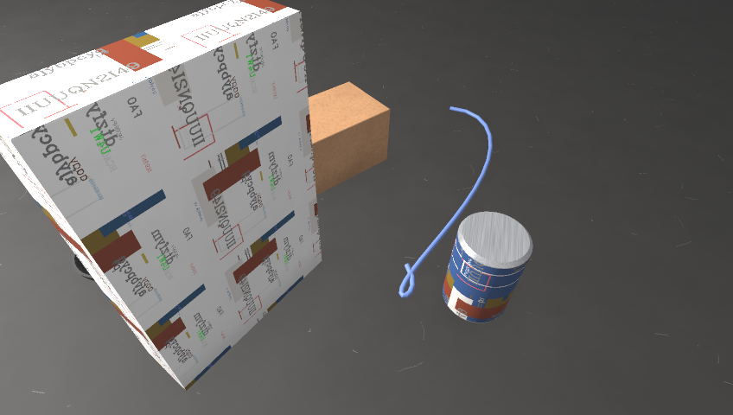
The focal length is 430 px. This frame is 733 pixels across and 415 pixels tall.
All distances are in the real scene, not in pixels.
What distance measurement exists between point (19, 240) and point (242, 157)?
41.2 centimetres

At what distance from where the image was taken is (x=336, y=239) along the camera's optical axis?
0.563 meters

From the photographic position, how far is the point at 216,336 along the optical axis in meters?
0.424

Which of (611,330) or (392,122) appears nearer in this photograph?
(611,330)

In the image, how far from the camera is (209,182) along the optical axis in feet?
1.060

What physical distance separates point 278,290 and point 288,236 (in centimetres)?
7.3

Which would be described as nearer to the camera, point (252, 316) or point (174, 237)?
point (174, 237)

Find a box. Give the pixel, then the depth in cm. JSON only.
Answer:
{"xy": [178, 173], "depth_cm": 29.5}

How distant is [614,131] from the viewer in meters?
0.747

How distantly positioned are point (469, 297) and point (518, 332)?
0.078m

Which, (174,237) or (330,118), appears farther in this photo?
(330,118)

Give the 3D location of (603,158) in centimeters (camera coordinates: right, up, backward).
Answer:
(38.2, 7.9, -69.4)

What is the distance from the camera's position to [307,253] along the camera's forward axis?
499mm

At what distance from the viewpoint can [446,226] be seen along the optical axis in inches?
22.69

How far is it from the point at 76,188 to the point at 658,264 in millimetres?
620

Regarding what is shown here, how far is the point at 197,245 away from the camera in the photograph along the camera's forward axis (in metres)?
0.343

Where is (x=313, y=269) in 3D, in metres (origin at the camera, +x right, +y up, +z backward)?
(-0.065, -0.076, -0.530)

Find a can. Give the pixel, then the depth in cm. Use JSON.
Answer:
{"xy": [486, 265], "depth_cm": 40.9}

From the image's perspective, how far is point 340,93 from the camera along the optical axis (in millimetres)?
638
